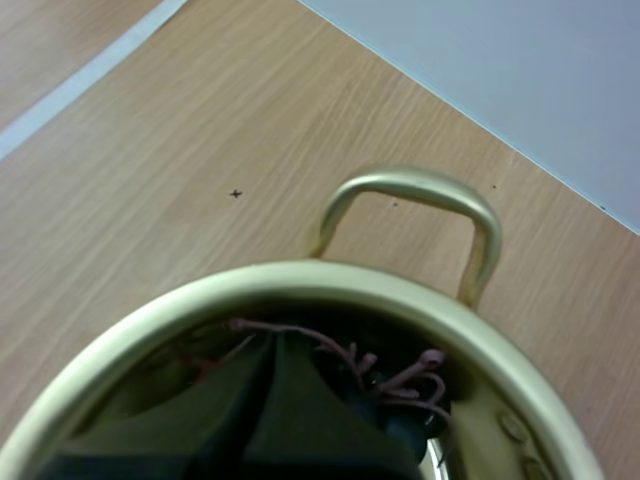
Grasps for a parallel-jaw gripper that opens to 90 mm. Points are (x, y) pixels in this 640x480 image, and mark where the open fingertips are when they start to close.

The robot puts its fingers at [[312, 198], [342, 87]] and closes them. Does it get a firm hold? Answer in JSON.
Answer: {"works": false, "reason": "finger_hits_object"}

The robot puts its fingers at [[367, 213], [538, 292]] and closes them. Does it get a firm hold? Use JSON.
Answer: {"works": false, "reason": "finger_hits_object"}

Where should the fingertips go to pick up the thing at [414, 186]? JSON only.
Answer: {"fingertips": [[293, 204], [521, 268]]}

